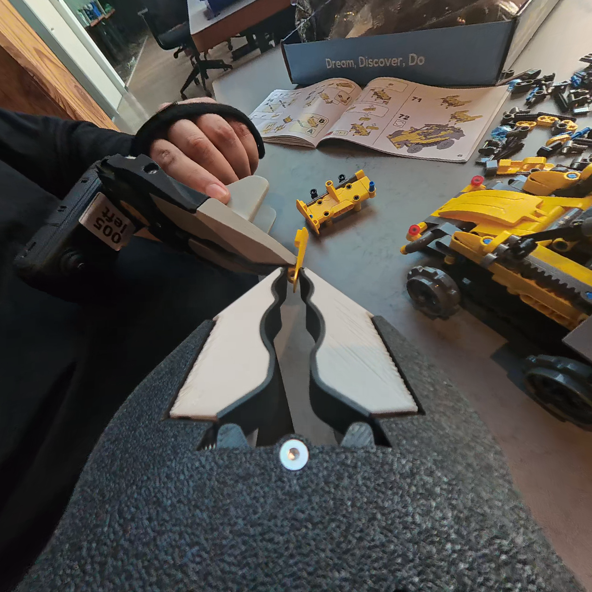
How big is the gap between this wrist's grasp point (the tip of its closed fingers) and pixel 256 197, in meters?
0.059

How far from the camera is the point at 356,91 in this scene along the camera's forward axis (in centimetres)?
35.5

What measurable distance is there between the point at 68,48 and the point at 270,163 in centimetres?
471.0

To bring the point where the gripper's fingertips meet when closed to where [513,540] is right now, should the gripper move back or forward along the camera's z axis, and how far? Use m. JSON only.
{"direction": "back", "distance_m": 0.109}

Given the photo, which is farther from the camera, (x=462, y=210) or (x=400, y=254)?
(x=400, y=254)

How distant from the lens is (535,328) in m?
0.138

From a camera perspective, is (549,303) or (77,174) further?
(77,174)

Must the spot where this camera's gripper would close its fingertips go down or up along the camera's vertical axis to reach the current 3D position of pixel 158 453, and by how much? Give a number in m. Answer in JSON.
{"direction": "down", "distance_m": 0.049}

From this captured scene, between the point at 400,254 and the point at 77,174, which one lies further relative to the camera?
the point at 77,174

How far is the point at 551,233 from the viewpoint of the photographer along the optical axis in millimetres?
116

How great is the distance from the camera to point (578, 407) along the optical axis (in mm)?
121

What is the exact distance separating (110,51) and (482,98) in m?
6.713

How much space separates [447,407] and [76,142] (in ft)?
1.509

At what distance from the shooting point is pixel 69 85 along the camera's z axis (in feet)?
2.193

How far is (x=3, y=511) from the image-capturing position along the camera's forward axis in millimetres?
148

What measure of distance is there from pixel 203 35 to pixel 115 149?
1.565 feet

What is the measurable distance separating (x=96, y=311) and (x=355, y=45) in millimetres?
445

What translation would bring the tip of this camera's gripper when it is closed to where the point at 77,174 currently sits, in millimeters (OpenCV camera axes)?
(-284, -145, 171)

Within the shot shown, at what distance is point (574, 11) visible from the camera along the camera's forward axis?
303 millimetres

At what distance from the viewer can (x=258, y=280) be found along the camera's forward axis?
26.7 centimetres

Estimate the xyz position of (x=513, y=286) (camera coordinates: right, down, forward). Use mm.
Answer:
(122, -5, 140)

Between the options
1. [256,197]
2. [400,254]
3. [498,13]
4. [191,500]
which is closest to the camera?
[191,500]

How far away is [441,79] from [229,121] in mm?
291

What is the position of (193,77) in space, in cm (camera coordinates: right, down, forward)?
(-111.1, -235.6, 268.2)

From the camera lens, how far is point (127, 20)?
4701 millimetres

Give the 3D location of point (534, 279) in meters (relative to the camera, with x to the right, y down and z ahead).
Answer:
(0.123, -0.008, 0.128)

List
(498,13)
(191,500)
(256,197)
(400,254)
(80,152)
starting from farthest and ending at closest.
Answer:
1. (80,152)
2. (498,13)
3. (400,254)
4. (256,197)
5. (191,500)
